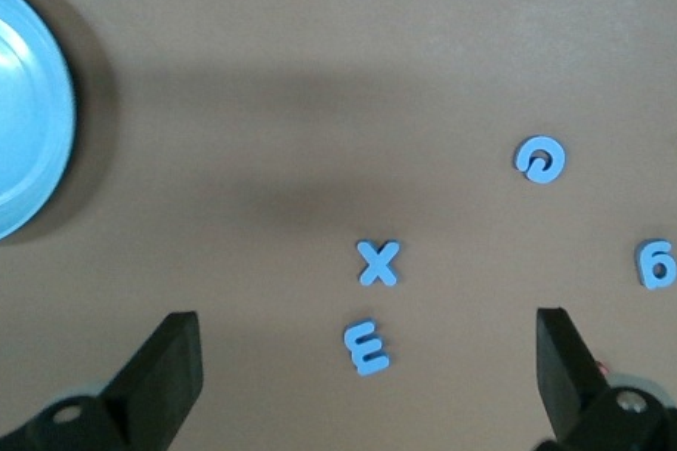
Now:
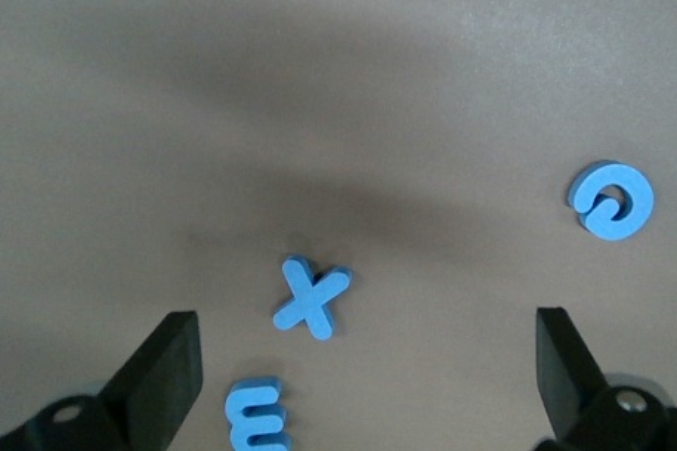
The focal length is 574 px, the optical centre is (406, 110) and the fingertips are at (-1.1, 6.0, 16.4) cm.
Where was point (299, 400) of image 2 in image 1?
[388, 329]
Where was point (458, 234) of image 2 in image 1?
[456, 203]
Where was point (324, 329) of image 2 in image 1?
[392, 280]
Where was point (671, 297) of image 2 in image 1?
[592, 208]
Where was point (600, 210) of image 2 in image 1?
[535, 166]
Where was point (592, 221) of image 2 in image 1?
[531, 174]
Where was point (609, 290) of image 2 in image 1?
[554, 214]
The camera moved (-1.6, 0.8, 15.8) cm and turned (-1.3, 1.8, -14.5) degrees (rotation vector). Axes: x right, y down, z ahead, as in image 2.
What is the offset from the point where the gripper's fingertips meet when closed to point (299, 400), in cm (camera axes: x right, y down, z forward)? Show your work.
In image 1: (388, 329)
Lens distortion: small
Without the rotation = (388, 329) rotated by (1.3, -1.8, 14.5) degrees = (318, 301)
Parallax in y = 301 - 400 = -99 px
Pixels from centre = 301 - 110 = 191 px
Depth = (focal length × move down - pixels from centre × move ahead) / parallax = (574 × 0.8 - 191 × 15.8) / (-99) = (459.2 - 3017.8) / (-99) = -2558.6 / (-99) = 25.8 cm
Right of the camera = (x - centre x) × depth / focal length = (299 - 406) × 25.8 / 574 = -4.8 cm
Down from the camera = (y - centre y) × depth / focal length = (400 - 110) × 25.8 / 574 = 13.0 cm
From the fingertips = (right, down, depth) - fingertips = (-4.8, 13.0, 25.8) - (-1.1, 6.0, 16.4) = (-3.7, 7.0, 9.4) cm
Is that point where the fingertips would close? no
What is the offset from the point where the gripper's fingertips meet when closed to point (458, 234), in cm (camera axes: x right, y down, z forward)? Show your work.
In image 1: (456, 203)
Lens distortion: small
Without the rotation = (456, 203) rotated by (1.3, -1.8, 14.5) degrees = (415, 197)
Parallax in x = 415 - 458 = -43 px
Pixels from centre = 415 - 406 = 9 px
Depth = (focal length × move right - pixels from centre × move ahead) / parallax = (574 × (-1.6) - 9 × 15.8) / (-43) = (-918.4 - 142.2) / (-43) = -1060.6 / (-43) = 24.7 cm
Right of the camera = (x - centre x) × depth / focal length = (458 - 406) × 24.7 / 574 = 2.2 cm
Down from the camera = (y - centre y) × depth / focal length = (234 - 110) × 24.7 / 574 = 5.3 cm
From the fingertips = (right, down, depth) - fingertips = (2.2, 5.3, 24.7) - (-1.1, 6.0, 16.4) = (3.3, -0.7, 8.3) cm
Is that point where the fingertips would close? no
